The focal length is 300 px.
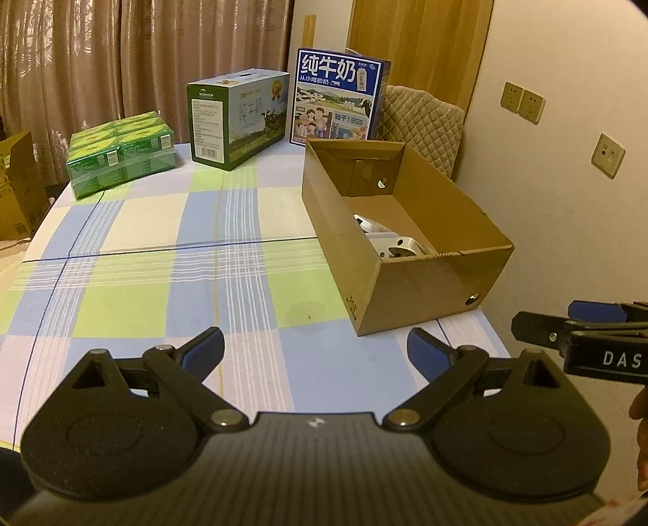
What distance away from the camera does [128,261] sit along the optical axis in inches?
16.85

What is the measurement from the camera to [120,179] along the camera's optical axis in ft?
1.894

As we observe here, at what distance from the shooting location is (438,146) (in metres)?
0.911

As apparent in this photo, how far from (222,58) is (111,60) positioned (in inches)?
24.11

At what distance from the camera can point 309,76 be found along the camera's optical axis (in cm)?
68.0

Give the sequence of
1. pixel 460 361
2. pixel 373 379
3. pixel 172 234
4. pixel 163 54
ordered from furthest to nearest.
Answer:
1. pixel 163 54
2. pixel 172 234
3. pixel 373 379
4. pixel 460 361

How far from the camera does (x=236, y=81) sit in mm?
581

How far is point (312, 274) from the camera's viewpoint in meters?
0.458

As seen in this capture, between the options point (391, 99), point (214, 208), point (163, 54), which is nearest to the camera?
point (214, 208)

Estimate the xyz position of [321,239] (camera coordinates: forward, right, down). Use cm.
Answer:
(49.7, 0.9, -3.0)

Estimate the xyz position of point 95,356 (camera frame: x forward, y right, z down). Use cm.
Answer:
(7.3, -7.0, 3.2)

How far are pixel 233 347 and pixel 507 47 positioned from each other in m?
1.127

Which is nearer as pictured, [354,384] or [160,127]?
[354,384]

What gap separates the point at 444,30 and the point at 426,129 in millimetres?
357

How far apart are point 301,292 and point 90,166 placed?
21.26 inches

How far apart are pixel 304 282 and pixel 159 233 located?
276mm

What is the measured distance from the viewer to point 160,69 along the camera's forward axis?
117.6 centimetres

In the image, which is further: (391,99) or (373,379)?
(391,99)

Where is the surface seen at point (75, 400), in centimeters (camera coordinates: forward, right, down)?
(5.2, -6.1, 3.6)

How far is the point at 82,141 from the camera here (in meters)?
0.551

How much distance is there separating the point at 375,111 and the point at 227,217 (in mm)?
447

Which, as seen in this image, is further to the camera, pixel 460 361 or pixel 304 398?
pixel 304 398

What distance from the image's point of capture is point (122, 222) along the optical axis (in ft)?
1.624
